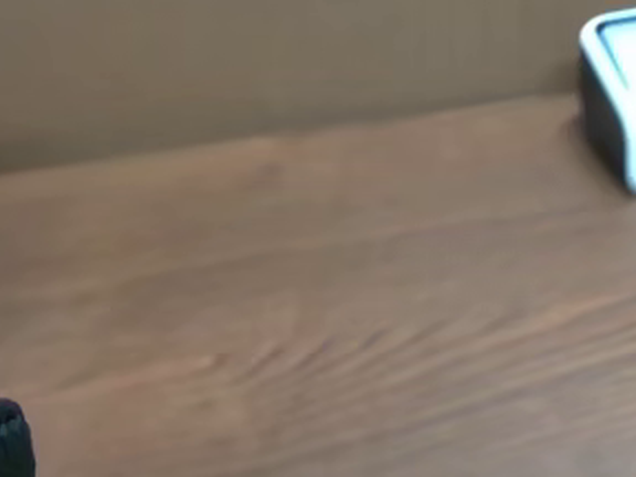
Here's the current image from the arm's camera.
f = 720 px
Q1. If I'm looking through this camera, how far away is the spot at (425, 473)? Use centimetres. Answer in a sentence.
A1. The spot at (425, 473) appears at a camera distance of 35.2 centimetres.

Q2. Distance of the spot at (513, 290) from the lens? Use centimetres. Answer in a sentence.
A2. The distance from the camera to the spot at (513, 290) is 43.5 centimetres.

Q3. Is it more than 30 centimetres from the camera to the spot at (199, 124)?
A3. Yes.

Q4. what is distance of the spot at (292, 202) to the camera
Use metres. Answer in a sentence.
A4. The range from the camera to the spot at (292, 202) is 0.552 metres.

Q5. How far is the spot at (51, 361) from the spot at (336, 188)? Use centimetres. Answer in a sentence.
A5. Measured in 3D, the distance from the spot at (51, 361) to the spot at (336, 188) is 22.9 centimetres.

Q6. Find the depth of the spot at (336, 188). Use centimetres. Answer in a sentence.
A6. The range from the camera to the spot at (336, 188) is 55.5 centimetres.

